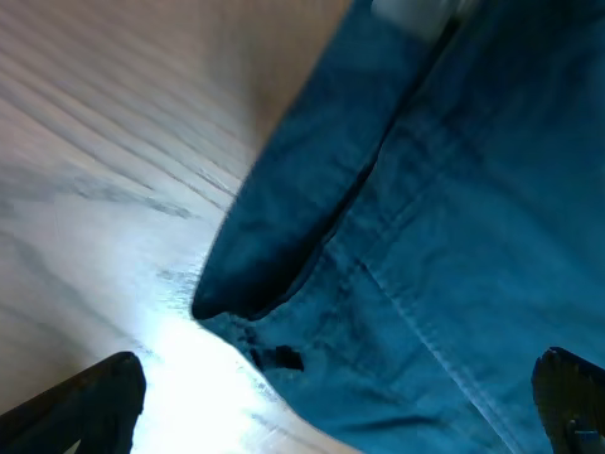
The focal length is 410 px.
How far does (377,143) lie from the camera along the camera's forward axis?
17.4 centimetres

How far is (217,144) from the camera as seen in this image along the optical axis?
0.17m

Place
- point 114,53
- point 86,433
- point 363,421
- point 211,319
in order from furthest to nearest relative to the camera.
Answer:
point 363,421
point 211,319
point 114,53
point 86,433

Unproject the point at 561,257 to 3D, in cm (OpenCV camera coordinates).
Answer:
(12.9, 1.5, 19.1)

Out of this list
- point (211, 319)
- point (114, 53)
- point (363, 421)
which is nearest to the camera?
point (114, 53)

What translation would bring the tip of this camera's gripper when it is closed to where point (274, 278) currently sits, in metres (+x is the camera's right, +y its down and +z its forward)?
(-0.020, -0.011, 0.094)

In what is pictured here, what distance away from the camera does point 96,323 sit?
0.631 feet

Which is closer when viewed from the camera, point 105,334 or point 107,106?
point 107,106

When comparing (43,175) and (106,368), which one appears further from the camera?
(43,175)

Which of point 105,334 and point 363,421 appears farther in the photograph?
point 363,421

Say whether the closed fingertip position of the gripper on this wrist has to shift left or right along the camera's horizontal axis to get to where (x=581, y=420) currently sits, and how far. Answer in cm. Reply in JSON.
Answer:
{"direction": "right", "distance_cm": 4.7}

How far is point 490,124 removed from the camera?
0.572 ft

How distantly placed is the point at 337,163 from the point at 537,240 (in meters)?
0.10

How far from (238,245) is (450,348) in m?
0.12

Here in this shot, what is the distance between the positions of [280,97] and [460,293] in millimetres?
125

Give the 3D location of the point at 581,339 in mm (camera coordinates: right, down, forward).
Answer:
(152, 61, 208)

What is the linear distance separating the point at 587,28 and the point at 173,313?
0.22 m

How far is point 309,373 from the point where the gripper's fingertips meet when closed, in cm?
11.7

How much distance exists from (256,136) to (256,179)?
0.02m

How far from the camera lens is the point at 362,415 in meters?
0.21

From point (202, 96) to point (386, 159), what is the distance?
0.263 feet

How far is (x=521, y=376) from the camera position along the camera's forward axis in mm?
212

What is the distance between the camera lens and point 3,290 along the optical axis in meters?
0.19

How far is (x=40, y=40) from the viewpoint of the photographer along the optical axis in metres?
0.16

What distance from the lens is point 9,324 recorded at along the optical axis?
19.1cm

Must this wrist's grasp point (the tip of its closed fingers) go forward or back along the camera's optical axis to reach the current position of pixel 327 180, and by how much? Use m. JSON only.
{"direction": "forward", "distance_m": 0.083}

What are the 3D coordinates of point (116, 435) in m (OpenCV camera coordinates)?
(-0.039, 0.044, 0.088)
